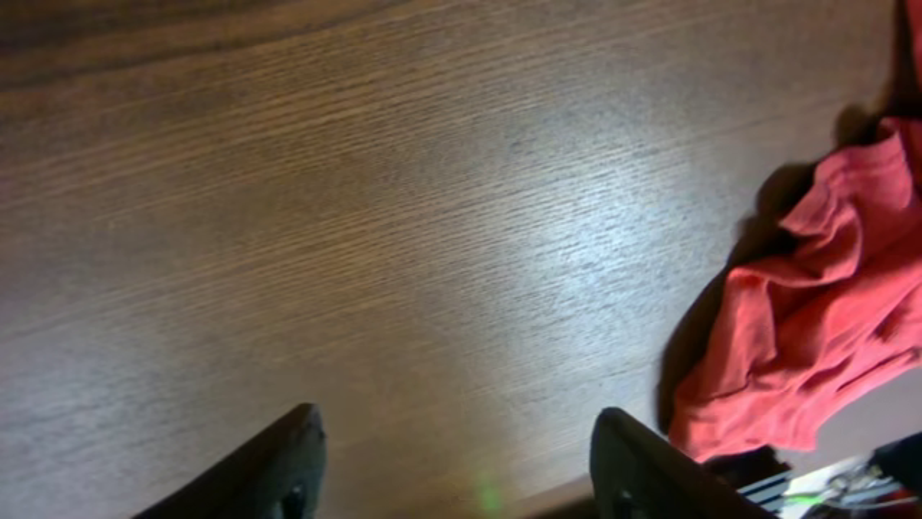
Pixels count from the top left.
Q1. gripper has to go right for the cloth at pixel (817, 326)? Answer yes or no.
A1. yes

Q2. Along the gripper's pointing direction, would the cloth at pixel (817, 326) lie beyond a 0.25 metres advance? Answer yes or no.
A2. no

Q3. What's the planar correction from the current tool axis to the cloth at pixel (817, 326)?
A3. right 0.172 metres, then down 0.051 metres

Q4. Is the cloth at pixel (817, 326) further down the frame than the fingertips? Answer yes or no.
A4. no

